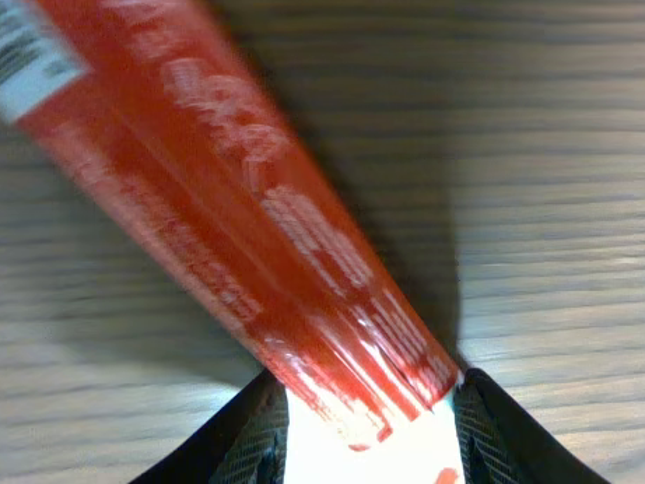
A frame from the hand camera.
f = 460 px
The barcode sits 8.3 centimetres from the gripper's fingertips.
